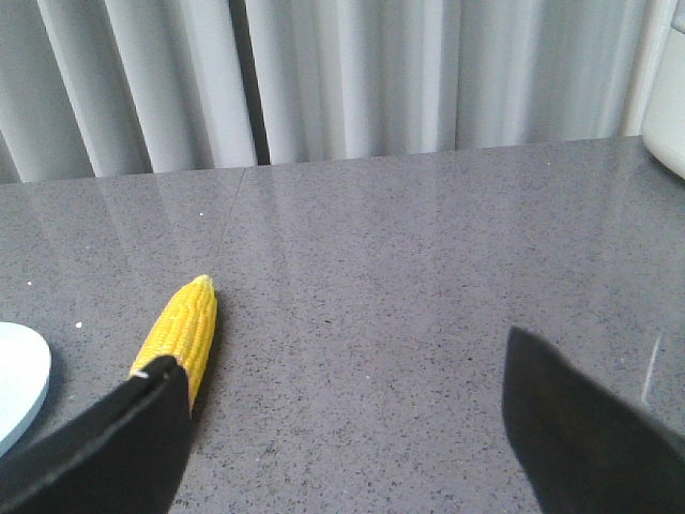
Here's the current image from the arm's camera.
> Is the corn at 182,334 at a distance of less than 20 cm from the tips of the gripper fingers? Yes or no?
No.
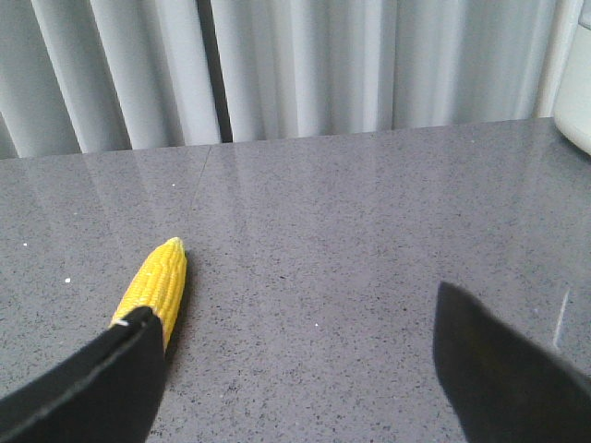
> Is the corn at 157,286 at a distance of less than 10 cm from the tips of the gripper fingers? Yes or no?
No.
